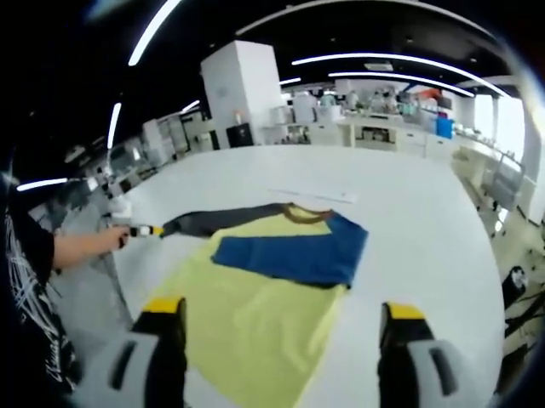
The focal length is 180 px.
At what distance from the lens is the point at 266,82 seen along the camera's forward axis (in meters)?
2.429

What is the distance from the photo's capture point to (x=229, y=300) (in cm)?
28.5

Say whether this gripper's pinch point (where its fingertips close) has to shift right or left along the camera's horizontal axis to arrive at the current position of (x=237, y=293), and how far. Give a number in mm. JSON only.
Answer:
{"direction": "left", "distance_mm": 89}

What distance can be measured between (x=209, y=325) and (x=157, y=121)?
6142 mm

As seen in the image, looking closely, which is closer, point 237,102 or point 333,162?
point 333,162

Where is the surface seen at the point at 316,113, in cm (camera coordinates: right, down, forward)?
(48.8, -144.0, 209.5)

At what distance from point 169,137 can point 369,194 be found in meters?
6.109

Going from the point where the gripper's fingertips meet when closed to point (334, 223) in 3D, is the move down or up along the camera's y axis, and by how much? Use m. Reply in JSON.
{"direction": "up", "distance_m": 0.046}

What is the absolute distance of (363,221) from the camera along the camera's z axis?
1.308ft

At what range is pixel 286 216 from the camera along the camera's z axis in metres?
0.462

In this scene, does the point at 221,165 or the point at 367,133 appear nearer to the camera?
the point at 221,165

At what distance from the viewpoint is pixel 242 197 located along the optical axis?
60.4cm

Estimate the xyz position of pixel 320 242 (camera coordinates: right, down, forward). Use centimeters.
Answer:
(8.4, 4.9, 36.5)

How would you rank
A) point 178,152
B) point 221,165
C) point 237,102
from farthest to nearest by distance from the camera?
point 178,152
point 237,102
point 221,165

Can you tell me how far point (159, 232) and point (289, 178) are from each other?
1.651 feet

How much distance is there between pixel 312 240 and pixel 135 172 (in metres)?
5.646

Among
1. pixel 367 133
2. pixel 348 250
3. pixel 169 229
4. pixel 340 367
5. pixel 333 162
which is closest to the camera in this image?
pixel 340 367

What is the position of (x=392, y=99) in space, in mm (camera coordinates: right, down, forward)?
(3436, -3682, 3733)

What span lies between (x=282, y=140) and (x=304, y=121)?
68.4 cm

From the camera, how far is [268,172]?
76.9cm

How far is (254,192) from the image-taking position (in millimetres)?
622

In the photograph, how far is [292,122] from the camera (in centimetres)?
235.9

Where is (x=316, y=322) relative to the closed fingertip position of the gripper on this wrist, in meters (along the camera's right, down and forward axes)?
(0.041, 0.095, 0.098)

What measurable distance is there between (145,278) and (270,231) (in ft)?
1.173

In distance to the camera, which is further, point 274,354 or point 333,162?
point 333,162

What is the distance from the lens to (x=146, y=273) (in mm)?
365

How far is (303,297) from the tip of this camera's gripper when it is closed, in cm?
16.2
